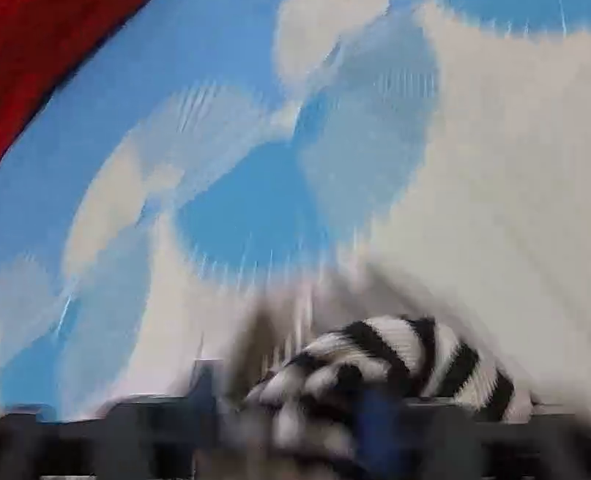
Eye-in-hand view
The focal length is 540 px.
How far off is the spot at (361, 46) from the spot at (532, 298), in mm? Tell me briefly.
distance from the spot at (532, 298) to the spot at (361, 46) is roughly 264 mm
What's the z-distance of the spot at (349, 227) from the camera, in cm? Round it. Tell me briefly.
The distance between the lens and the spot at (349, 227) is 36 cm.
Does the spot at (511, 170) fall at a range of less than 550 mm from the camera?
yes
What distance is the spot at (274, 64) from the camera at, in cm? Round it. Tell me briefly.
The spot at (274, 64) sits 50 cm from the camera.
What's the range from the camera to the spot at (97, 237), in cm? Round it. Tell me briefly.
The spot at (97, 237) lies at roughly 55 cm from the camera.
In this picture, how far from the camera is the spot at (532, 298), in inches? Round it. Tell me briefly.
The distance from the camera to the spot at (532, 298) is 11 in.
